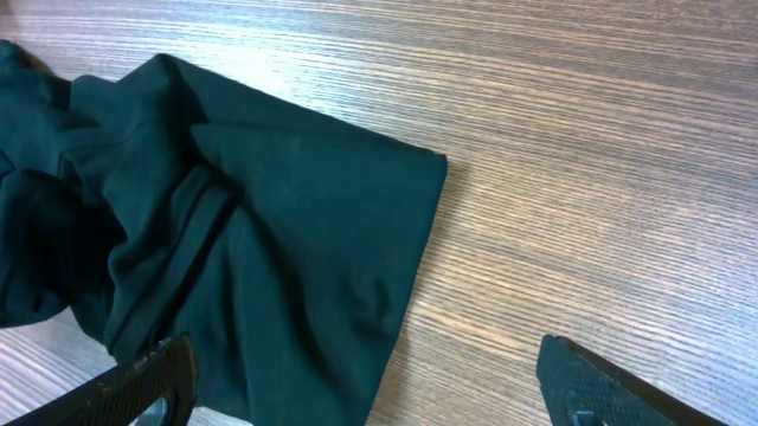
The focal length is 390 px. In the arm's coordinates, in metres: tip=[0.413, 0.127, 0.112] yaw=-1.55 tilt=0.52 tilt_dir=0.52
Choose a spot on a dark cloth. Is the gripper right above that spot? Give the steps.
Dark cloth: pixel (217, 217)
Where the gripper would land: (434, 280)
Error right in the picture ≈ -0.131 m
Error up in the picture ≈ 0.034 m
Picture right, in the arm's axes = (cos(yaw), sin(yaw)) = (cos(-1.55), sin(-1.55)) = (0.021, -1.000)
Picture up, in the arm's axes = (-sin(yaw), cos(yaw)) = (1.000, 0.021)
Move = error right · picture right + error up · picture up = -0.131 · (0.021, -1.000) + 0.034 · (1.000, 0.021) = (0.031, 0.132) m
Goal = tip + move = (0.413, 0.127) + (0.031, 0.132) = (0.444, 0.259) m
Distance to move = √(0.031² + 0.132²) = 0.136 m
Lined up (within 0.02 m)? 0.136 ≥ 0.02, so no
